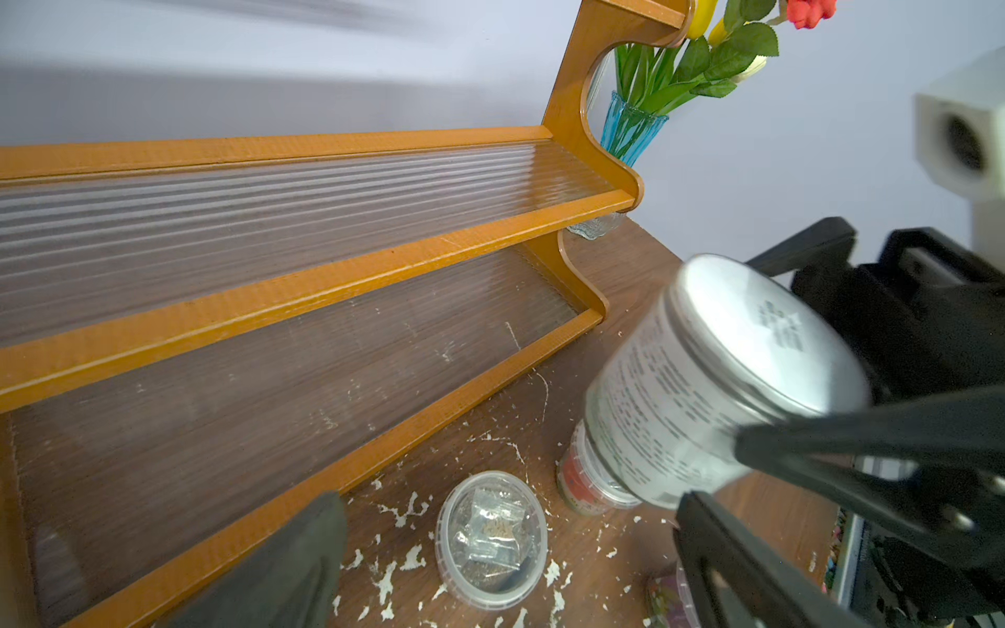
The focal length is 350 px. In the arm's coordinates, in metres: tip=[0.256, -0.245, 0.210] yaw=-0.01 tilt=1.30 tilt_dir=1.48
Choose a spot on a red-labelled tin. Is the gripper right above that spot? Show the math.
Red-labelled tin: pixel (584, 480)
Spot straight below the gripper: (420, 625)
Gap right in the image ≈ 0.102 m
Gap up in the image ≈ 0.075 m
Image right, in the arm's axes = (cos(yaw), sin(yaw)) = (cos(-0.01), sin(-0.01)) = (1.000, -0.010)
Image up, in the arm's axes = (-sin(yaw), cos(yaw)) = (0.010, 1.000)
Move = gap right × image right + gap up × image up = 0.102 × (1.000, -0.010) + 0.075 × (0.010, 1.000) = (0.103, 0.074) m
Target = tip + move = (0.256, -0.245) + (0.103, 0.074) = (0.359, -0.171) m
Distance to move = √(0.103² + 0.074²) = 0.127 m
Lined up (within 0.02 m)? 0.127 ≥ 0.02, so no
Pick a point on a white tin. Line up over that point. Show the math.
White tin: pixel (706, 381)
Spot straight below the gripper: (420, 625)
Gap right in the image ≈ 0.075 m
Gap up in the image ≈ 0.045 m
Image right, in the arm's axes = (cos(yaw), sin(yaw)) = (cos(-0.01), sin(-0.01)) = (1.000, -0.010)
Image up, in the arm's axes = (-sin(yaw), cos(yaw)) = (0.010, 1.000)
Move = gap right × image right + gap up × image up = 0.075 × (1.000, -0.010) + 0.045 × (0.010, 1.000) = (0.075, 0.044) m
Target = tip + move = (0.256, -0.245) + (0.075, 0.044) = (0.331, -0.201) m
Distance to move = √(0.075² + 0.044²) = 0.087 m
Lined up before moving (within 0.02 m)? 0.087 ≥ 0.02, so no
